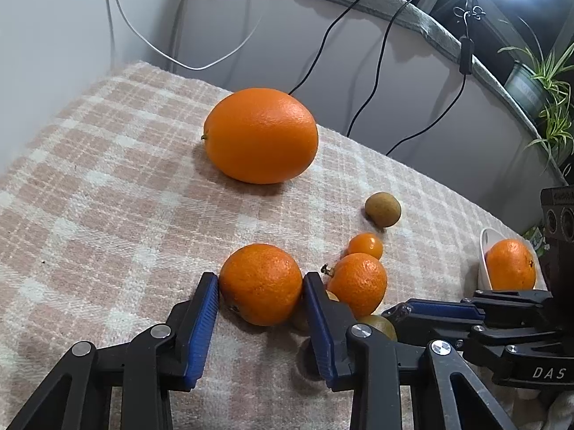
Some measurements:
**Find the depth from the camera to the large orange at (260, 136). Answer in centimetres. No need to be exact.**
About 15 cm from the camera.

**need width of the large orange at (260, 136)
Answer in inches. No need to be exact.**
That'd be about 3 in.

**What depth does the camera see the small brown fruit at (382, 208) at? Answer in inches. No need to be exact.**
It's 8 in away.

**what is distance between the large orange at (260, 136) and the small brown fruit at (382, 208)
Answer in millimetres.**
Straight line: 112 mm.

